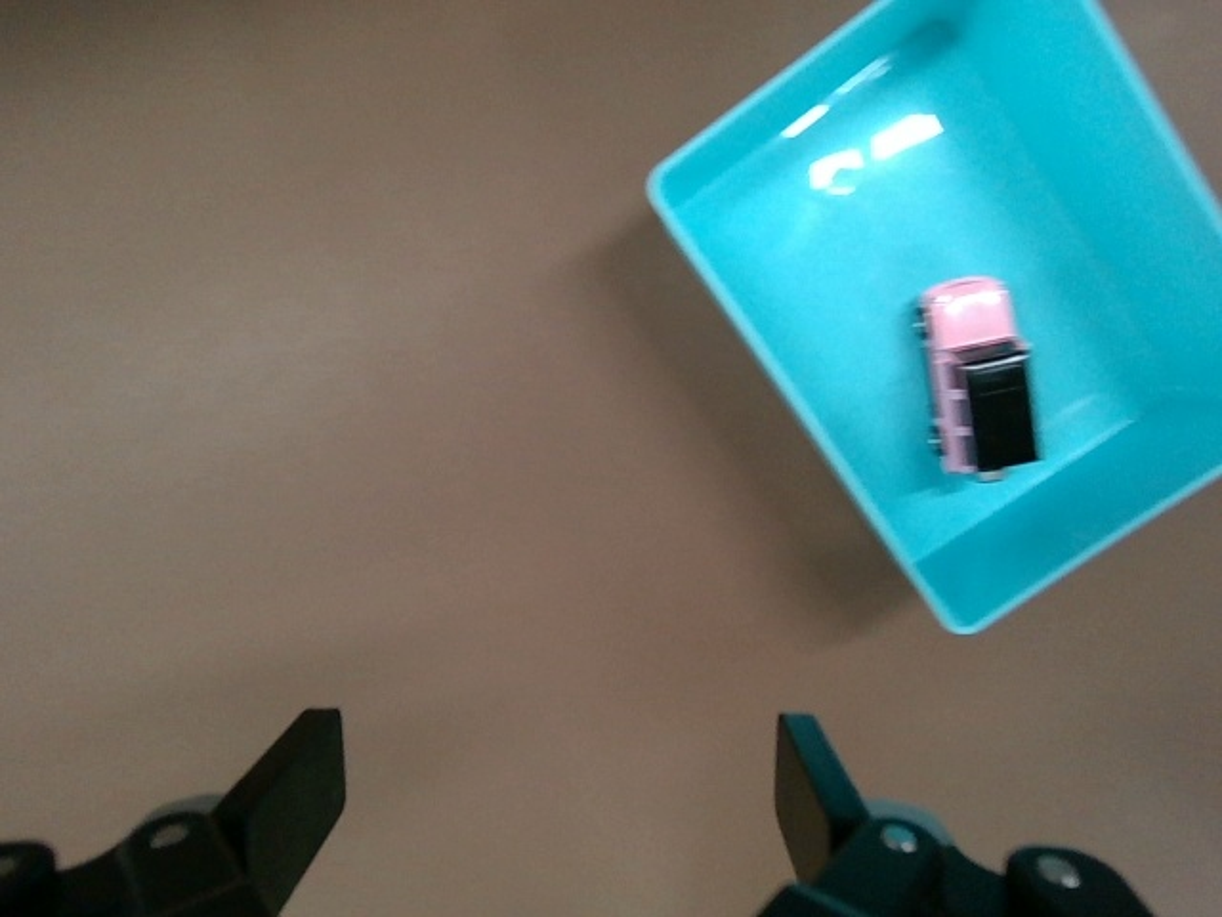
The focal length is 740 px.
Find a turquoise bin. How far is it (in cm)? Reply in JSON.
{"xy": [951, 138], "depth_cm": 47.9}
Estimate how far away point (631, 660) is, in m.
0.536
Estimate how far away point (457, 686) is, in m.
0.543
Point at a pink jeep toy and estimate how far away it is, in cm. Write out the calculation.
Pixel: (982, 434)
Endpoints: (965, 277), (990, 480)
Span in pixels = √((990 − 965)² + (480 − 277)²) = 205 px
True span ≈ 13.0 cm
Depth = focal length × true span ÷ span in pixels = 740 × 13.0 ÷ 205 = 46.9 cm
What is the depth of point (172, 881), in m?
0.096
